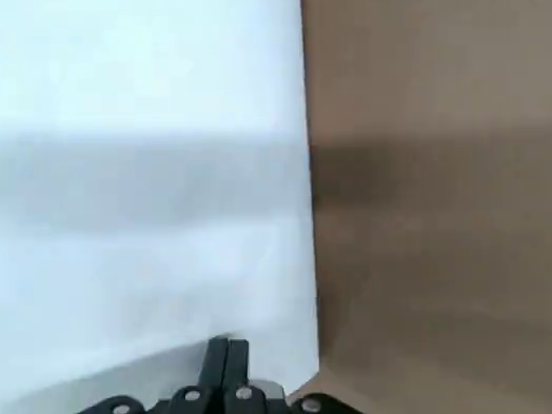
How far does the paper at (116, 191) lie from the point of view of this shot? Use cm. roughly 13.4 cm
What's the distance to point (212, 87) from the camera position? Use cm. roughly 15.5 cm
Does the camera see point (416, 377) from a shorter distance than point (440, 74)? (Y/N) N
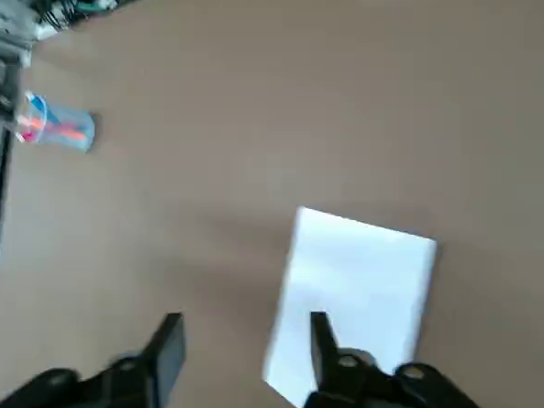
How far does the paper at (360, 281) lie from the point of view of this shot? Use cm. roughly 36.3 cm
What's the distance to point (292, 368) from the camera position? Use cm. roughly 40.0 cm
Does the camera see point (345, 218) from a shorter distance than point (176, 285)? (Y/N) Y
